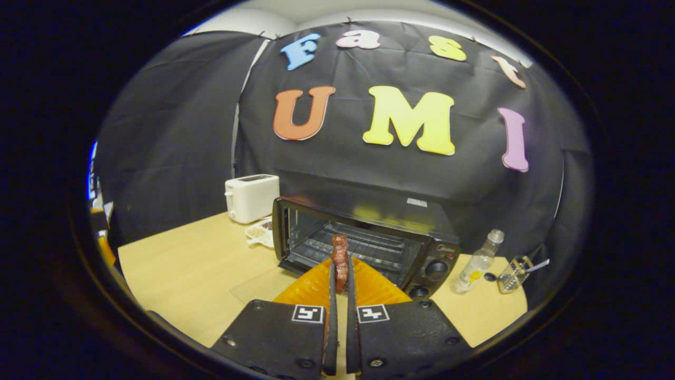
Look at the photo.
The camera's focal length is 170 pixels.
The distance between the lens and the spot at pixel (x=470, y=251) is 50.9 centimeters.
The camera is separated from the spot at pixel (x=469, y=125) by 44.6 centimeters.
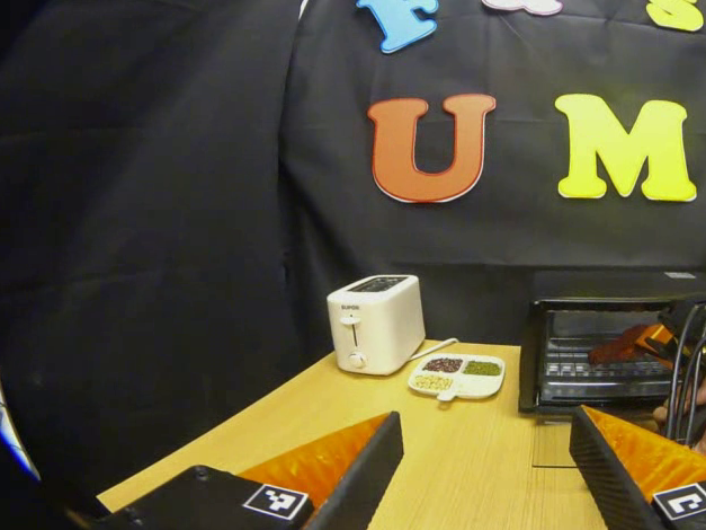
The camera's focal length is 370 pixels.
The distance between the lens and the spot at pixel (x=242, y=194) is 77.4 centimeters.
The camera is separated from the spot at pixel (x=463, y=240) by 73.7 centimeters.
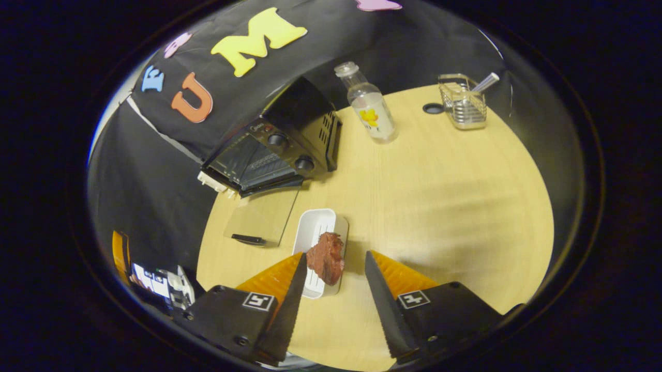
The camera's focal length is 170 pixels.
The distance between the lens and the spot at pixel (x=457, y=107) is 21.5 centimeters.
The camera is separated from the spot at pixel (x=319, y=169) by 33.3 centimeters.
